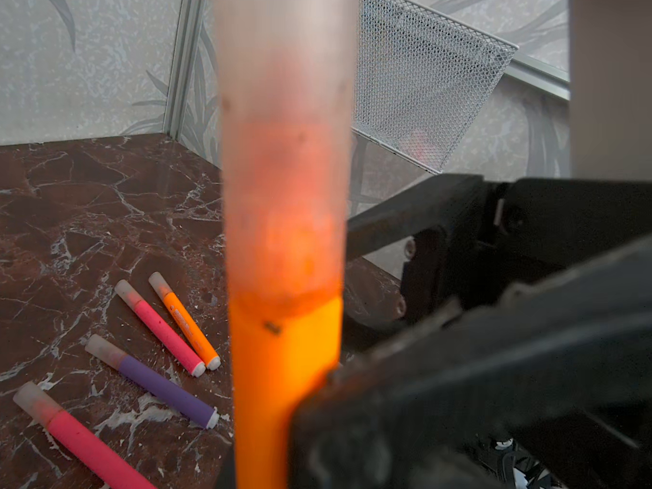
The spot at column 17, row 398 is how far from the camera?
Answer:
205 millimetres
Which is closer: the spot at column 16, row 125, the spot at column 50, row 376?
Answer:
the spot at column 50, row 376
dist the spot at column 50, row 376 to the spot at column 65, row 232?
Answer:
193 millimetres
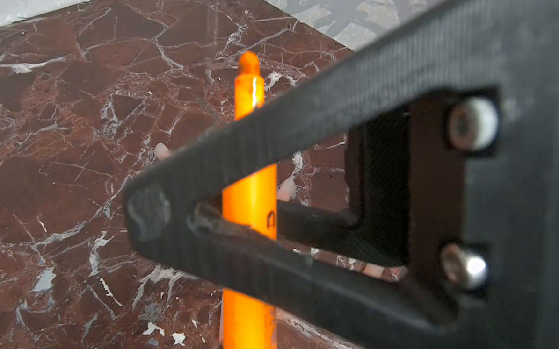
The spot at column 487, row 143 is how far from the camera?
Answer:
49 millimetres
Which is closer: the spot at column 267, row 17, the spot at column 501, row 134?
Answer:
the spot at column 501, row 134
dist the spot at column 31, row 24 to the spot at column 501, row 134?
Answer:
604 millimetres
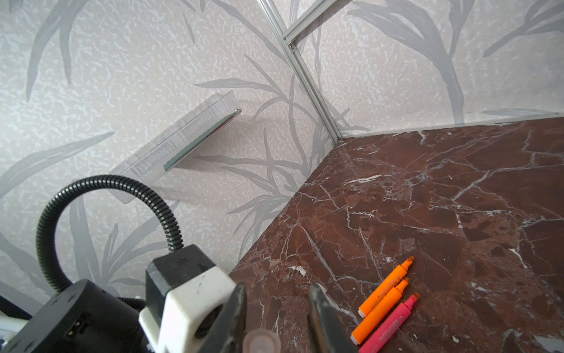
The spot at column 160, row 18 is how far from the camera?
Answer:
521 millimetres
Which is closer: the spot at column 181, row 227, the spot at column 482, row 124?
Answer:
the spot at column 482, row 124
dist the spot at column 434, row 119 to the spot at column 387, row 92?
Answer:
140 millimetres
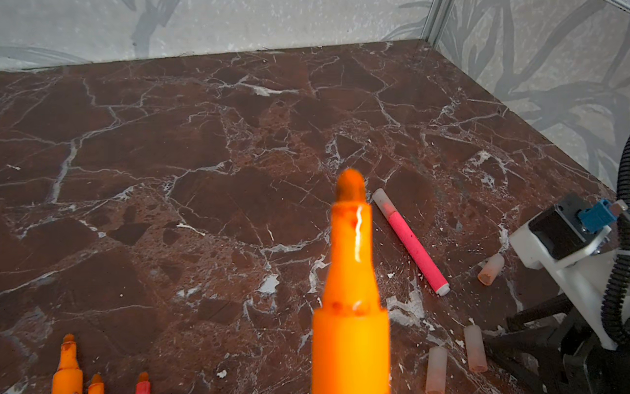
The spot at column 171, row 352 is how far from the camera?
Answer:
248 millimetres
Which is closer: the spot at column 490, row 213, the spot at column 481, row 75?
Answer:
the spot at column 490, row 213
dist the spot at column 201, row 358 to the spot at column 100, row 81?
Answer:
356 millimetres
